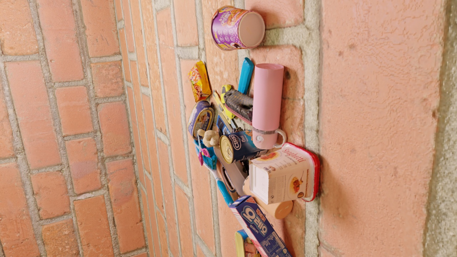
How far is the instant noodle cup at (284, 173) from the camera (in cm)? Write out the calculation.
Opposite edges: (249, 173), (319, 173)
True size across the line of sight ≈ 15.2 cm
Size in the image = 319 − 249 = 70 px
Focal length ≈ 330 px
Depth = focal length × true size ÷ size in the image = 330 × 15.2 ÷ 70 = 71.7 cm
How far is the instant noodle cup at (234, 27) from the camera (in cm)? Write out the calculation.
Opposite edges: (210, 27), (265, 27)
True size across the line of sight ≈ 13.1 cm
Size in the image = 265 − 210 = 55 px
Depth = focal length × true size ÷ size in the image = 330 × 13.1 ÷ 55 = 78.6 cm
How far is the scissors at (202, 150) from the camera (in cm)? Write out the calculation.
Opposite edges: (197, 137), (202, 165)
True size across the line of sight ≈ 10.0 cm
Size in the image = √((202 − 197)² + (165 − 137)²) = 28 px
Depth = focal length × true size ÷ size in the image = 330 × 10.0 ÷ 28 = 117.9 cm
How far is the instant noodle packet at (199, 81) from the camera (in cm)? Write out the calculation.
Opposite edges: (195, 63), (205, 99)
True size across the line of sight ≈ 13.3 cm
Size in the image = √((205 − 195)² + (99 − 63)²) = 37 px
Depth = focal length × true size ÷ size in the image = 330 × 13.3 ÷ 37 = 118.6 cm
